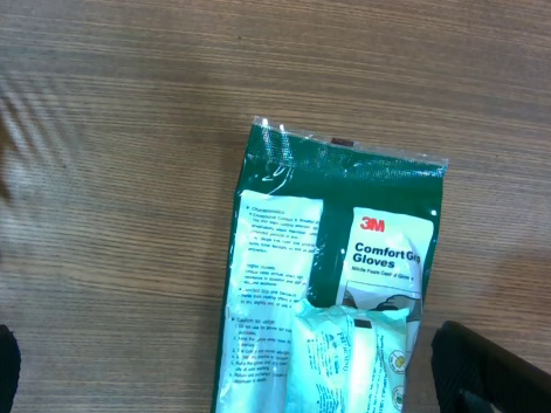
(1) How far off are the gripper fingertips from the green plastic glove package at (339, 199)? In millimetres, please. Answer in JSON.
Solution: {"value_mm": 159}
